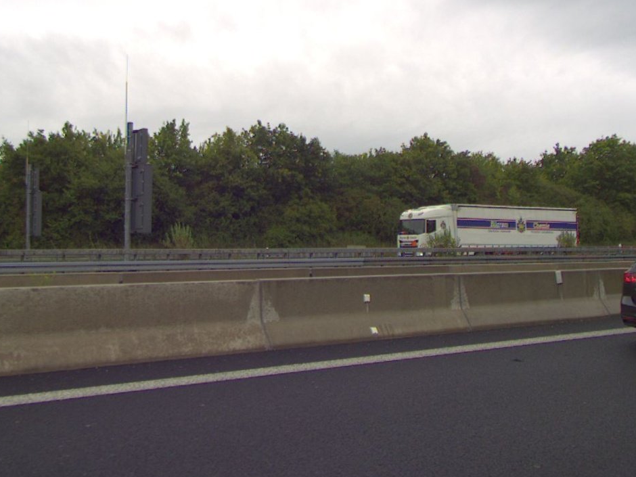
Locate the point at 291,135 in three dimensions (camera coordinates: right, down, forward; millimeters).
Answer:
(-2643, -9572, 64416)

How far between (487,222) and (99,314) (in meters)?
44.2

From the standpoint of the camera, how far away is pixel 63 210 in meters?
54.5

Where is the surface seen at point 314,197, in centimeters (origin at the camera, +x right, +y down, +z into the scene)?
(-40, -383, 6620)

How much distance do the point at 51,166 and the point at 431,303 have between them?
50636 millimetres

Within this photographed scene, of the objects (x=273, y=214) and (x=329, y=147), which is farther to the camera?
(x=329, y=147)

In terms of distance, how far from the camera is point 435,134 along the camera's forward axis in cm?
7744

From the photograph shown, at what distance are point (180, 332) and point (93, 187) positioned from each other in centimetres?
5278

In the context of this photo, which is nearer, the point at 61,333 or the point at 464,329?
the point at 61,333

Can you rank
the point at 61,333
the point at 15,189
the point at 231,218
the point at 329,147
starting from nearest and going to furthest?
1. the point at 61,333
2. the point at 15,189
3. the point at 231,218
4. the point at 329,147

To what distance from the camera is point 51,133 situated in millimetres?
55823

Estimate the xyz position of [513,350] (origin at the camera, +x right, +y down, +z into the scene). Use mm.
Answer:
(2290, 1283, 8397)

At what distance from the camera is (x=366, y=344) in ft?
27.3

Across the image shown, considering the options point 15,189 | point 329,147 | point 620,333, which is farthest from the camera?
point 329,147

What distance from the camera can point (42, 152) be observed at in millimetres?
55105

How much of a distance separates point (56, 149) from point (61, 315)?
174 feet

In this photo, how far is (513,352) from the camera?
8226 mm

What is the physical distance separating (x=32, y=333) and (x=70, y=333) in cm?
37

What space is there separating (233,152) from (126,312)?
189 ft

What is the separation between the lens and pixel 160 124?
6271cm

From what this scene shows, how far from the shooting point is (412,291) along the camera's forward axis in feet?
31.9

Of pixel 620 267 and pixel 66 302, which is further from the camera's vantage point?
pixel 620 267

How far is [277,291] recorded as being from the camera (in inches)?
325
